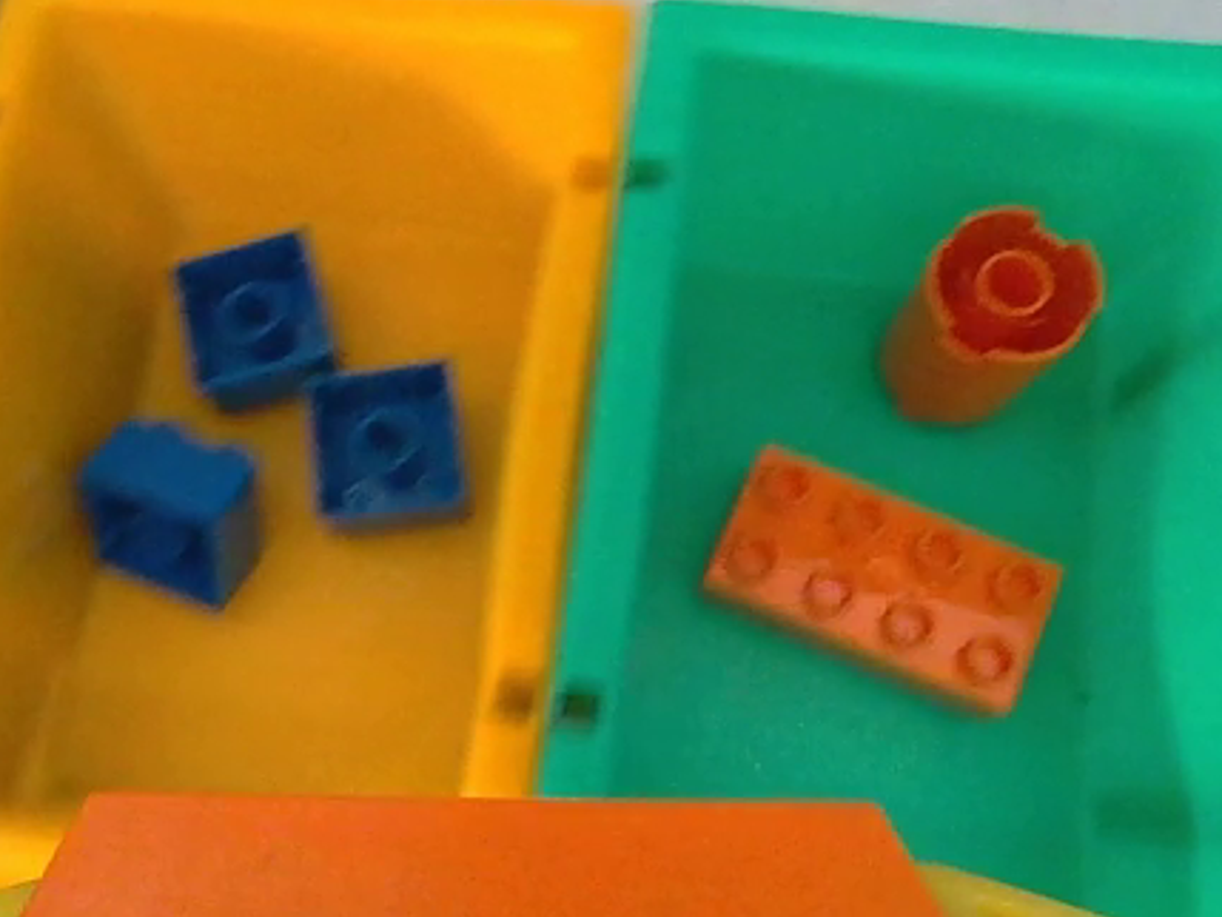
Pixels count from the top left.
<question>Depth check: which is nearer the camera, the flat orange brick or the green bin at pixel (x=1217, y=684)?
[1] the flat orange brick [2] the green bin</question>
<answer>2</answer>
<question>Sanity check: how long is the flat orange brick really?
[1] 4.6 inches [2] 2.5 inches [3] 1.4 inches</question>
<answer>2</answer>
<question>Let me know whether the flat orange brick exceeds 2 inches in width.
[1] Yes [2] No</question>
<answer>2</answer>
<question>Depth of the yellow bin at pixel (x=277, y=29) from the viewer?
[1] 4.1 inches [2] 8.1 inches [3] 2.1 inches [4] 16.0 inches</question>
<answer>2</answer>
